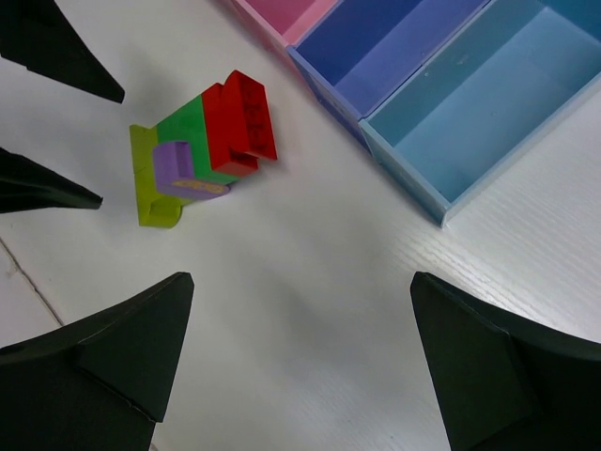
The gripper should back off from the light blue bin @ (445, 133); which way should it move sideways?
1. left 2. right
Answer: 1. left
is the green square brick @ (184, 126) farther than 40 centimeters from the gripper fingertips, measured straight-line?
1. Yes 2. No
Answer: 2. No
